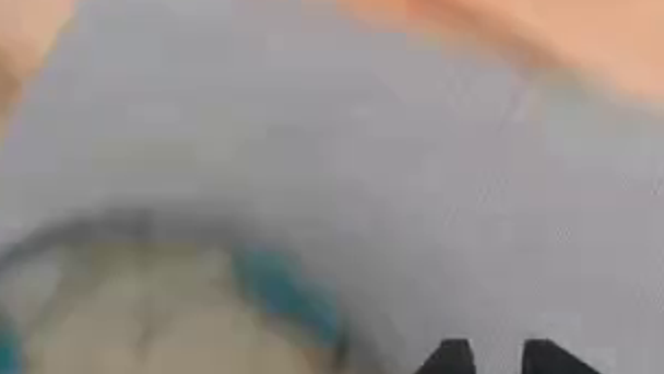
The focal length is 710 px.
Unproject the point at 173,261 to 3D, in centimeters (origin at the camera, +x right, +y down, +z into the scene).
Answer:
(-5.2, 2.5, 24.6)

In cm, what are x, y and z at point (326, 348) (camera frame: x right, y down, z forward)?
(-0.1, 5.1, 22.2)

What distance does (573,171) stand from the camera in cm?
22.1

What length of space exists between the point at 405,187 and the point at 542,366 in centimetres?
15.7

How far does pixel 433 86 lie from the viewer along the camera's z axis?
0.841 ft

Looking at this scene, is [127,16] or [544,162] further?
[127,16]

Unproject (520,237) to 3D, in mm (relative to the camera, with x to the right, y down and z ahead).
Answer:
(60, 16, 220)

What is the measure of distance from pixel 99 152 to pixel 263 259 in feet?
0.322

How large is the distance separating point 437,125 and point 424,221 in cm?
3.6

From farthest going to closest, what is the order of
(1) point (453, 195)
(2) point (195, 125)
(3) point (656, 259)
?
(2) point (195, 125) > (1) point (453, 195) > (3) point (656, 259)

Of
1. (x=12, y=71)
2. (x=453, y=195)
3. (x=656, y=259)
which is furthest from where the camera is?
(x=12, y=71)

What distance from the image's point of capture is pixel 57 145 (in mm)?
325

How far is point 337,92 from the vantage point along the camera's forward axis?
273 mm

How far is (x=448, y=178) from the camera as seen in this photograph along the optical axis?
239 millimetres

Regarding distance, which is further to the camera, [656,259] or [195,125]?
[195,125]

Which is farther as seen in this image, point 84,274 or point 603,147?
point 84,274

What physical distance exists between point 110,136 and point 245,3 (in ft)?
0.259

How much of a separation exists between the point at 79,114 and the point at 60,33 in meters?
0.050

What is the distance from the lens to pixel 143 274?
252 mm

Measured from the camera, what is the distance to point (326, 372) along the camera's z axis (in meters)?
0.217

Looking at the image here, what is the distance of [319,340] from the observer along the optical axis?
0.735ft

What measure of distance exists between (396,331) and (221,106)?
0.399 ft

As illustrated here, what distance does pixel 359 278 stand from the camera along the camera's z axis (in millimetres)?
239
